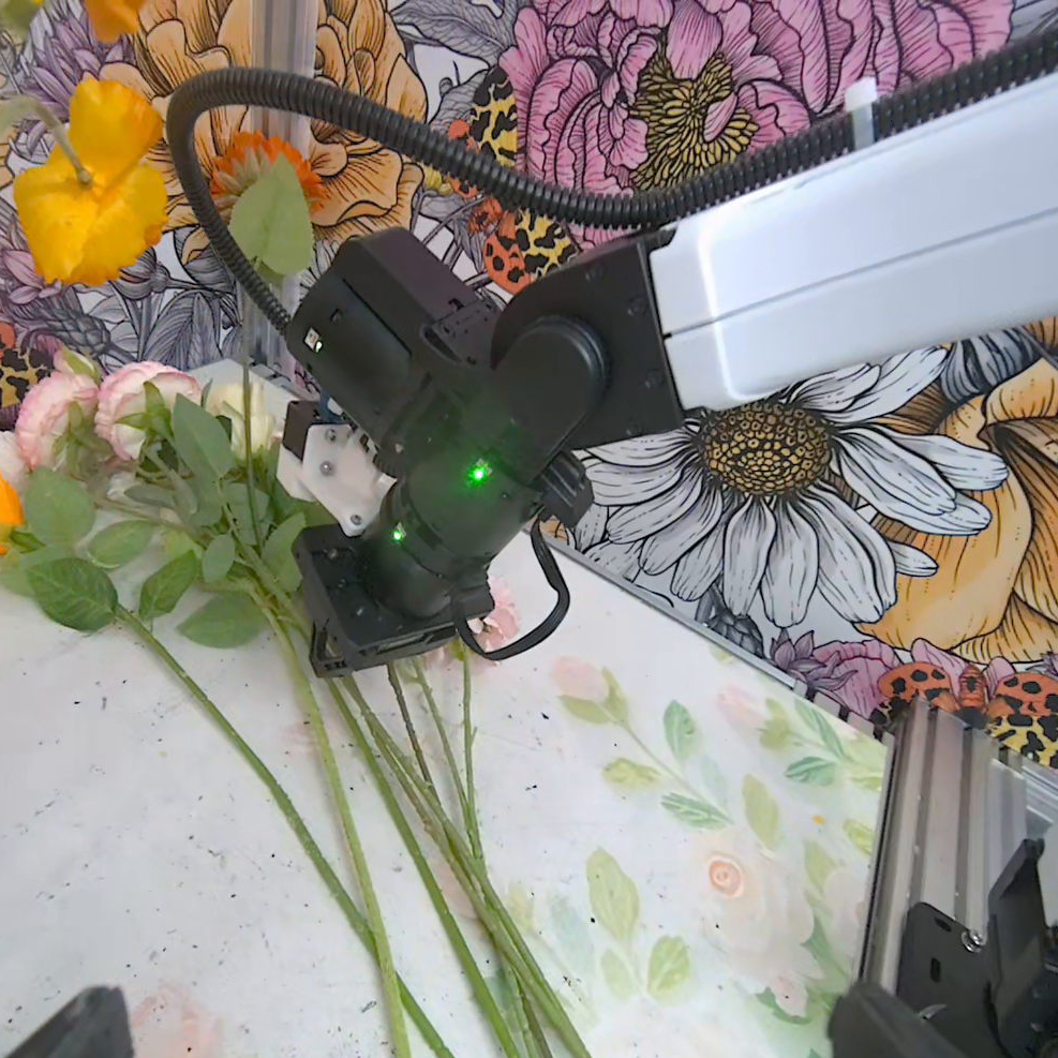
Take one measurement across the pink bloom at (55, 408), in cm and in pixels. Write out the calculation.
Actual size ≈ 6.5 cm
Opposite edges: (20, 451), (82, 377)
Size in pixels = √((82 − 20)² + (451 − 377)²) = 97 px
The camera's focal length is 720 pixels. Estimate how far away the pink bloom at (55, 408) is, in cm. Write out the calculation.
Distance from the camera = focal length × actual size ÷ size in pixels = 720 × 6.5 ÷ 97 = 48.2 cm
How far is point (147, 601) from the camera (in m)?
0.47
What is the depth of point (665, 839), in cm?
45.6
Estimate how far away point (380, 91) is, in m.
0.62
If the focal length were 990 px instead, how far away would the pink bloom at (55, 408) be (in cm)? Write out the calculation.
Distance from the camera = focal length × actual size ÷ size in pixels = 990 × 6.5 ÷ 97 = 66.3 cm
